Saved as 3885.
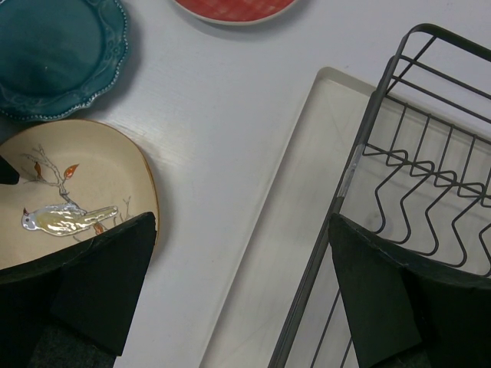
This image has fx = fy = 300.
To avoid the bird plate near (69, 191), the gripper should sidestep right.
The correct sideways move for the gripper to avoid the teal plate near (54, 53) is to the right.
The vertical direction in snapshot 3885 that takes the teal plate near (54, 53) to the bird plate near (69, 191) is down.
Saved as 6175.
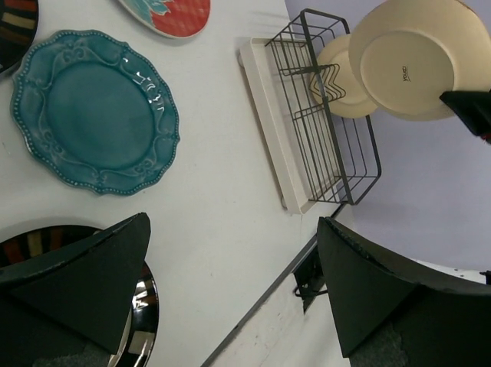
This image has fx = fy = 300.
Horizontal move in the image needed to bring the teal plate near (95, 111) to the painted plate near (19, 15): left.
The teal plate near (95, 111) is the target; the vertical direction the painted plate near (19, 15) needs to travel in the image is down.
